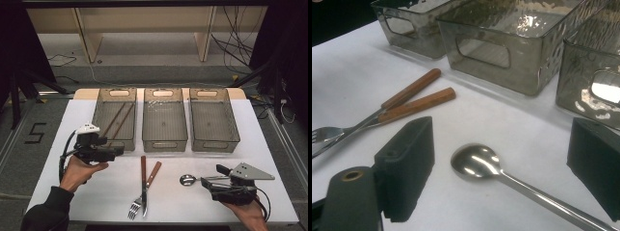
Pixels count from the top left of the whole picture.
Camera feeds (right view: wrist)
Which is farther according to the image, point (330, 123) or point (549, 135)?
point (330, 123)

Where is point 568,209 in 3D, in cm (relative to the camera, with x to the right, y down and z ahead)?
(8.0, 7.3, 15.6)

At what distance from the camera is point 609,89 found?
0.23m

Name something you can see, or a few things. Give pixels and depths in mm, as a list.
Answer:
- spoon [477,162]: 201 mm

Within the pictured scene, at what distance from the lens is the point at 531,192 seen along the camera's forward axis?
172 millimetres

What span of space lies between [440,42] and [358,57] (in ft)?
0.59

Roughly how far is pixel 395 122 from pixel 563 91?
0.20 meters

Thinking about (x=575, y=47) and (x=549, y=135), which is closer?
(x=575, y=47)

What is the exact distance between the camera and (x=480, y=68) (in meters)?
0.28

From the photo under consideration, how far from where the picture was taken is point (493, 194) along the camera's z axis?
6.97 inches

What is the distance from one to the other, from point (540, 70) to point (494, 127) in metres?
0.08

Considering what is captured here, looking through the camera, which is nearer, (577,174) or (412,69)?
(577,174)

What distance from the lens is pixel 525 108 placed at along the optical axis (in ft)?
0.79

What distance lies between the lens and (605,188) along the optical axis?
7.3cm

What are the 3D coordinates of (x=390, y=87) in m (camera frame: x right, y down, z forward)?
(-0.113, -0.043, 0.323)

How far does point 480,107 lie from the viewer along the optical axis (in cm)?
25.7

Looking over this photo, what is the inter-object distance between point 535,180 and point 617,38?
285 mm

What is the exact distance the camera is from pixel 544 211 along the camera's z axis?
0.523 ft
